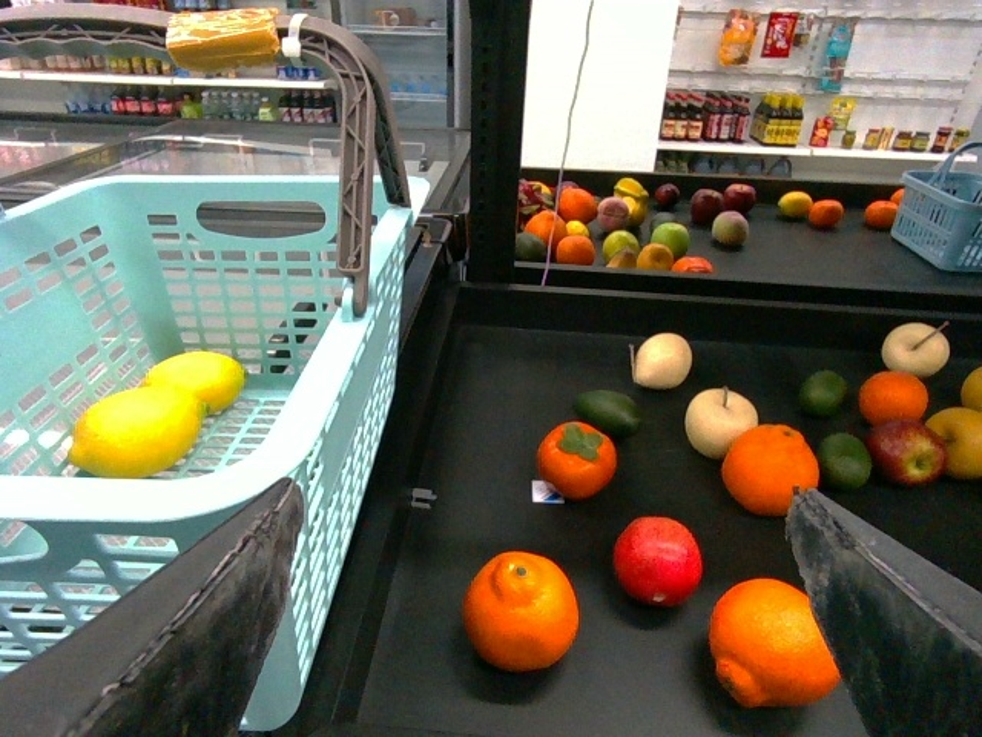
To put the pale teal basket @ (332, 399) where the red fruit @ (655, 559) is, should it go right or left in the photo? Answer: right
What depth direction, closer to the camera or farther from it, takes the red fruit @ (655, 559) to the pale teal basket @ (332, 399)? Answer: closer
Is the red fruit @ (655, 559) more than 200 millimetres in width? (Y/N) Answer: N
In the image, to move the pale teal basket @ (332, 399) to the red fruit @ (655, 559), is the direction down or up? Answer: down
